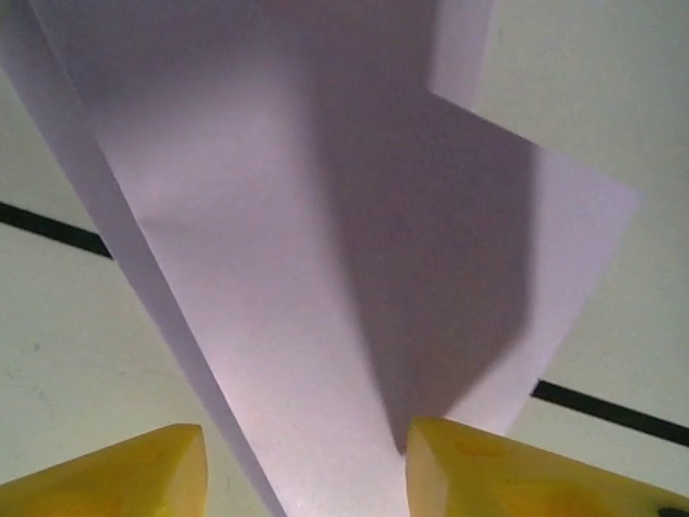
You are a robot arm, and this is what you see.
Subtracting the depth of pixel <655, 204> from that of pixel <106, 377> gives -22 mm.
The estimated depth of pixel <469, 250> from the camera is 121 mm.
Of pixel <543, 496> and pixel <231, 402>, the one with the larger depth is pixel <231, 402>.
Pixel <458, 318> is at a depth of 120 mm.
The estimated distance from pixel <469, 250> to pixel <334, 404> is 40 mm.
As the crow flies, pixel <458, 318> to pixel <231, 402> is 47 mm.
